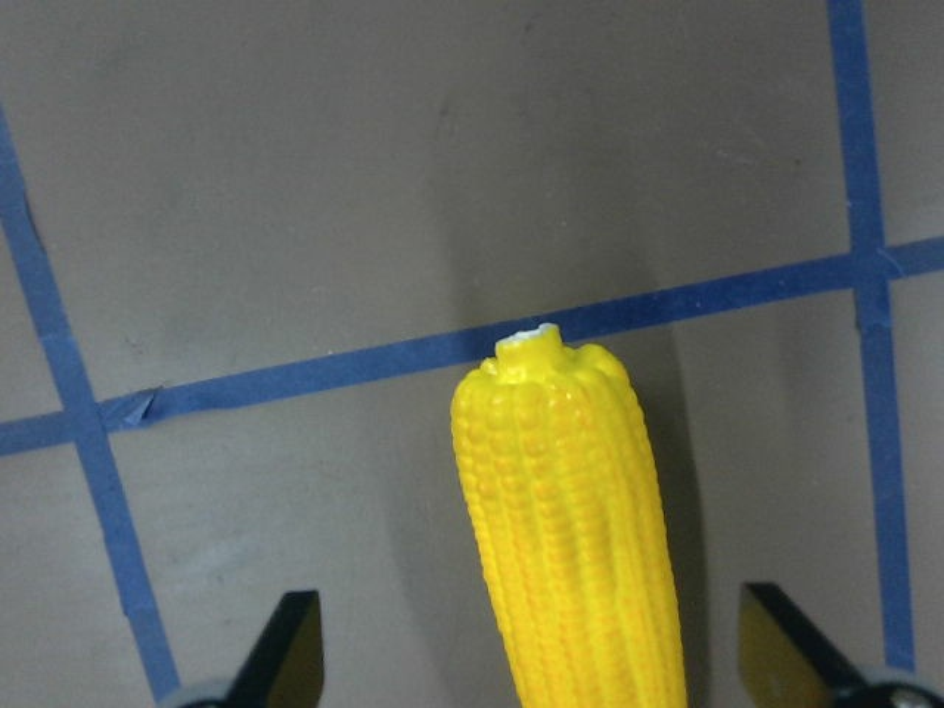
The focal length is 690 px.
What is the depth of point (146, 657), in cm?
22.0
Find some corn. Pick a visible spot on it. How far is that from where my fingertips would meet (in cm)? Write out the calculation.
Where the fingertips would meet: pixel (526, 603), depth: about 16.0 cm
Corn: pixel (555, 463), depth: about 16.3 cm
Forward = object depth - fingertip depth = 16.3 - 16.0 = 0.3 cm
Right of the fingertips: about 0.7 cm
Down from the fingertips: about -3.2 cm
Total distance = sqrt(forward^2 + right^2 + down^2) = sqrt(0.3^2 + 0.7^2 + (-3.2)^2) = 3.3 cm
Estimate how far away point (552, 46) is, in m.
0.186
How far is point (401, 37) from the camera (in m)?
0.185
